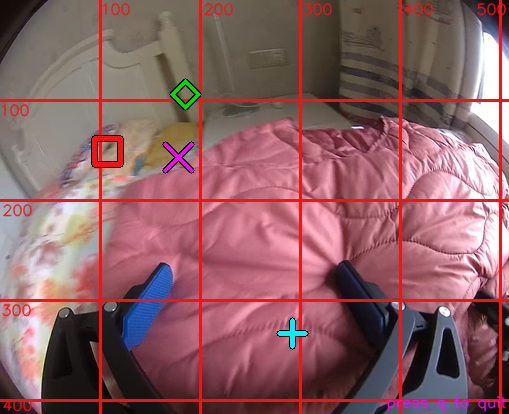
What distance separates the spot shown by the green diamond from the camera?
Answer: roughly 29.9 inches
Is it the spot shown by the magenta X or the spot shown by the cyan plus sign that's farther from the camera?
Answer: the spot shown by the magenta X
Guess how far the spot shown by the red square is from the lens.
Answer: roughly 24.6 inches
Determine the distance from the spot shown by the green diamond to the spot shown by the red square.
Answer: roughly 17.1 inches
